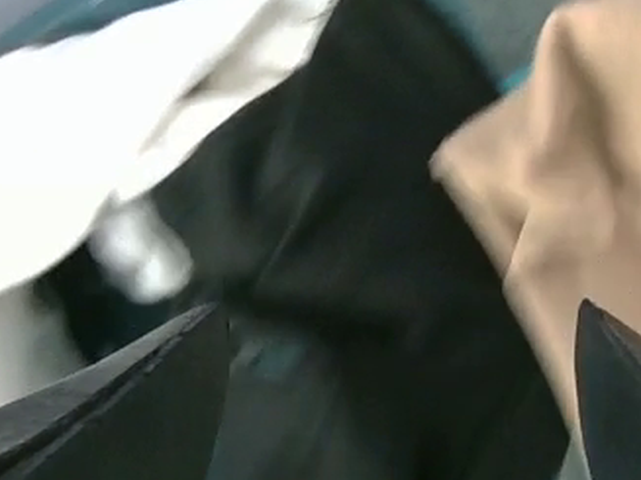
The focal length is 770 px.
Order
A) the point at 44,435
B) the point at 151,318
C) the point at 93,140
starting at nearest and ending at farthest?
1. the point at 44,435
2. the point at 93,140
3. the point at 151,318

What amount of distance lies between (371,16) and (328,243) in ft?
0.214

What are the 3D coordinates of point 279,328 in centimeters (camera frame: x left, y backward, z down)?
(1.0, -20.8, 2.3)

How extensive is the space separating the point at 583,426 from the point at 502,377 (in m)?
0.063

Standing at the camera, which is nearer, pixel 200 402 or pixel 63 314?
pixel 200 402

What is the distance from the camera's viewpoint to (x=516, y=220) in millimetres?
196

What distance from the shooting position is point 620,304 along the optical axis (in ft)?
0.649

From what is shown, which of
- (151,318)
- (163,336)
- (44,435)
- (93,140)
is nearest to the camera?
(44,435)

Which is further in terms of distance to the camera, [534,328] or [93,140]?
[93,140]

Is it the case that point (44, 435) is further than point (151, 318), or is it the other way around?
point (151, 318)

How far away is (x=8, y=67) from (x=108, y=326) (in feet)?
0.529

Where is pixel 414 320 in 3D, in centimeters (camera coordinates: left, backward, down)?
(-2.4, -19.7, 2.1)

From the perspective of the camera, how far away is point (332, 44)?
216 millimetres

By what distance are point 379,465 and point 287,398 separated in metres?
0.029

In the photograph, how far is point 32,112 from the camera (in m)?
0.279

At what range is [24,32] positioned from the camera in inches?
12.97

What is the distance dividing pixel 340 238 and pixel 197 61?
0.269ft

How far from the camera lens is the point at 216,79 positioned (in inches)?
9.87

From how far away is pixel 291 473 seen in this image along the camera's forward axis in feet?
0.644

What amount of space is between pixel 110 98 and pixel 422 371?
0.456ft

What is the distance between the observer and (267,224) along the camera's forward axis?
214mm

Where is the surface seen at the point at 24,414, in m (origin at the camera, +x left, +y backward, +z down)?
(0.035, -0.096, 0.021)

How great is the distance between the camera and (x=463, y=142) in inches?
7.92
